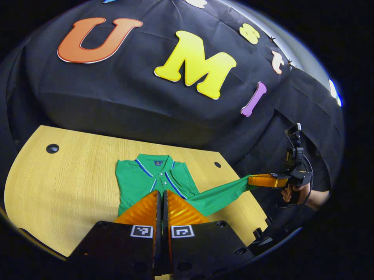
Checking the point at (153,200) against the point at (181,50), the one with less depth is the point at (153,200).
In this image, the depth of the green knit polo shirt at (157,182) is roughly 14 inches.
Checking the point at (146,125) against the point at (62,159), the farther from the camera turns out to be the point at (146,125).
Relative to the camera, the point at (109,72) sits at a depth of 12 inches.
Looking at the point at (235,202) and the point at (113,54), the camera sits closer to the point at (113,54).
